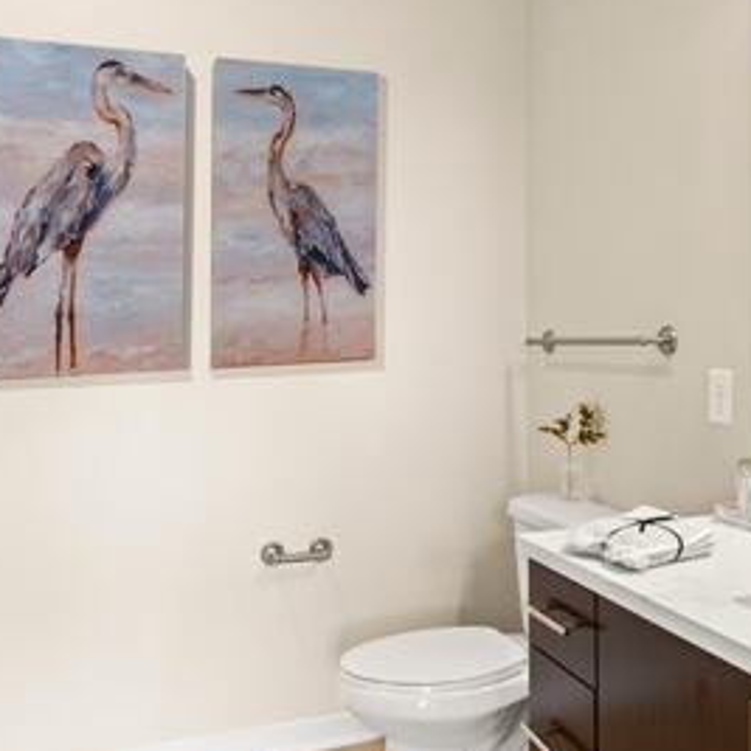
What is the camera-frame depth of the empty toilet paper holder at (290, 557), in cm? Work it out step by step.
Edges: (258, 555), (334, 549)
Real size parallel to the image plane ≈ 20.9 cm
Apparent size = √((334 − 258)² + (555 − 549)²) = 76 px
Focal length ≈ 910 px
Distance from the camera = focal length × real size / apparent size = 910 × 20.9 / 76 = 250.2 cm
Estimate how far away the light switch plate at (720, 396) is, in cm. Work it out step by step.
Edges: (721, 368), (720, 425)
Real size parallel to the image plane ≈ 11.9 cm
Apparent size = √((721 − 720)² + (425 − 368)²) = 57 px
Distance from the camera = focal length × real size / apparent size = 910 × 11.9 / 57 = 190.0 cm
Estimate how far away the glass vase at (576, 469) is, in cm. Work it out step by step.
Edges: (577, 444), (574, 500)
Real size parallel to the image plane ≈ 15.0 cm
Apparent size = √((577 − 574)² + (500 − 444)²) = 56 px
Distance from the camera = focal length × real size / apparent size = 910 × 15.0 / 56 = 243.8 cm
